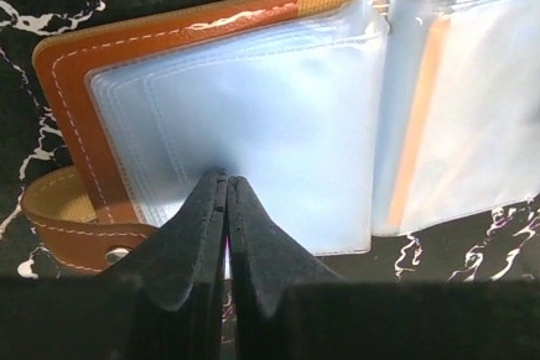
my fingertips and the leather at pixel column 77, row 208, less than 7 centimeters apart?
yes

